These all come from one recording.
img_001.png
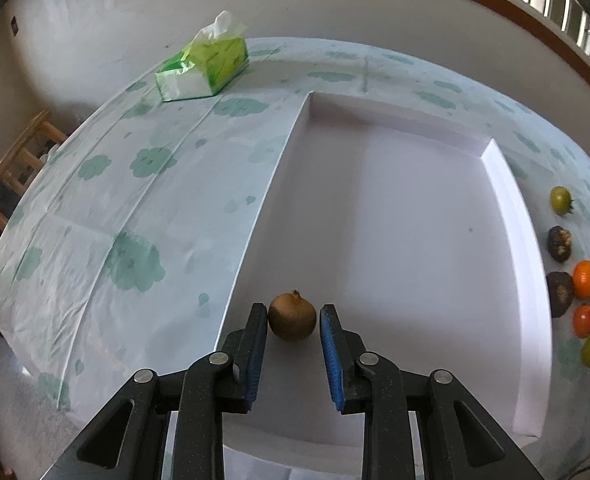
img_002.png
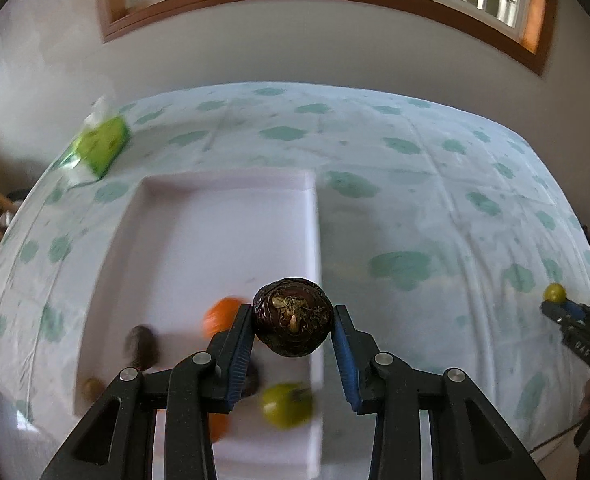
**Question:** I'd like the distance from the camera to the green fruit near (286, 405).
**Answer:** 13.3 cm

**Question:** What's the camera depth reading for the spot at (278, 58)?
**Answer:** 60.6 cm

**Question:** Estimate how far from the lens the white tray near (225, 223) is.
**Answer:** 25.8 cm

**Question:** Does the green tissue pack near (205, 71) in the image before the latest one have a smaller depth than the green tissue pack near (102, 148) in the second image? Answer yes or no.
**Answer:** Yes

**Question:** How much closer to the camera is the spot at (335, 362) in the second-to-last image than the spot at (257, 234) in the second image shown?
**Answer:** 17.5 cm

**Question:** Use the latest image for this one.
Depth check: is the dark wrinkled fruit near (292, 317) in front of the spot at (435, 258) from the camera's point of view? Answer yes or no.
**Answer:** Yes

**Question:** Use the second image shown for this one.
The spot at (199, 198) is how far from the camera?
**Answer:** 27.9 cm

